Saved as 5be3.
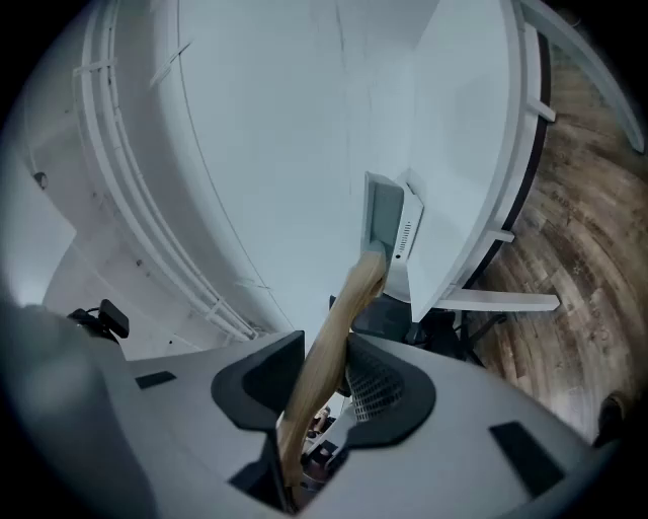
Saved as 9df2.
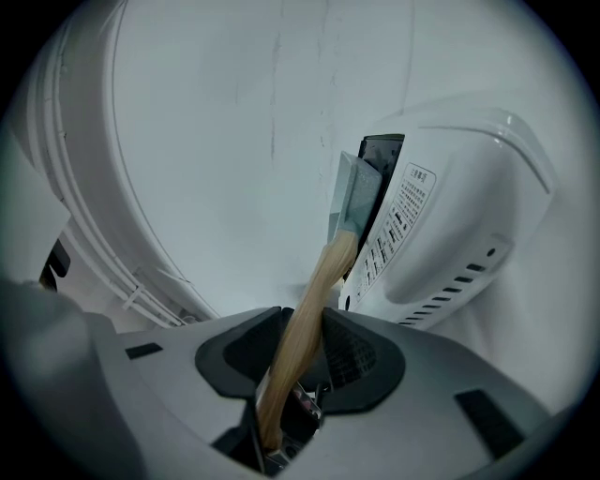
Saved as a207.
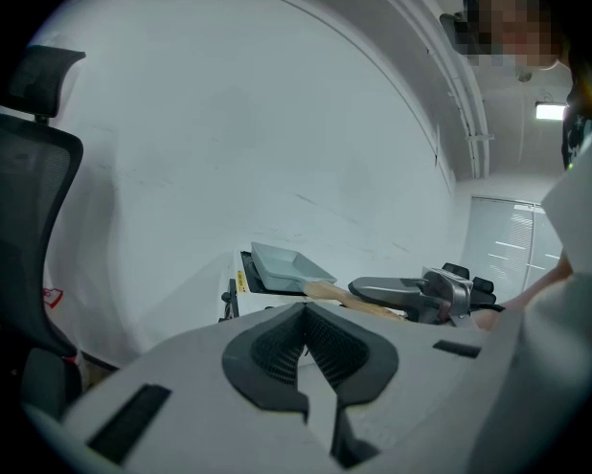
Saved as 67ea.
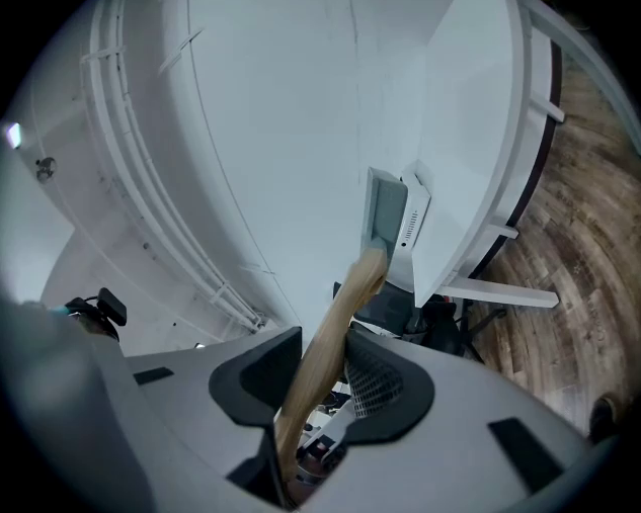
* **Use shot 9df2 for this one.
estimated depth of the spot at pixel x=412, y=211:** 7.8 cm
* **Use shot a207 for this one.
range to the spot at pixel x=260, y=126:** 39.5 cm
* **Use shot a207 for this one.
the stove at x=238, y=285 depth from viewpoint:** 22.6 cm
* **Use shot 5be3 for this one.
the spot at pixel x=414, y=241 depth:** 56.0 cm
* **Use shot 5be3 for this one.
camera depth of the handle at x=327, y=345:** 10.0 cm
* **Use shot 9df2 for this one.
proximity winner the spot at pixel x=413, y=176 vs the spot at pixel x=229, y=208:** the spot at pixel x=413, y=176
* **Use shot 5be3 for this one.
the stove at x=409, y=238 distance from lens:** 54.7 cm
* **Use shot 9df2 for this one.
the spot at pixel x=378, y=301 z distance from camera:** 10.7 cm
